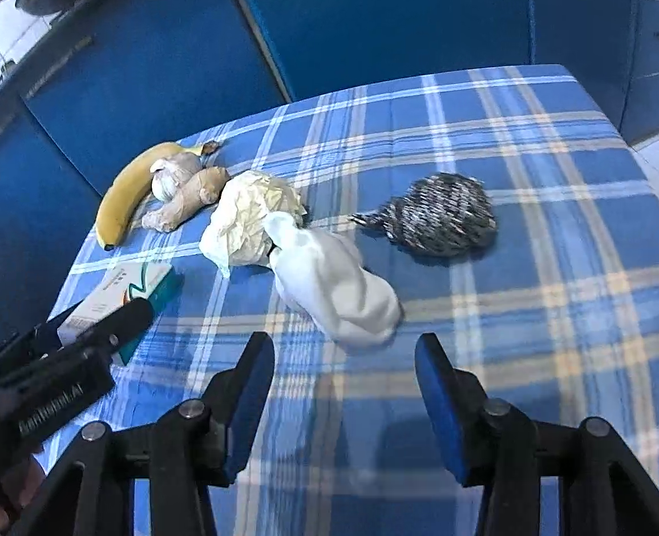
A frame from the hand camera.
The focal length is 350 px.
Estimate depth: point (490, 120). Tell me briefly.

23.6 cm.

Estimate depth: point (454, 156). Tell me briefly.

22.4 cm.

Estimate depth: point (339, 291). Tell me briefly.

14.9 cm.

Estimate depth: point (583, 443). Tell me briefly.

5.8 cm.

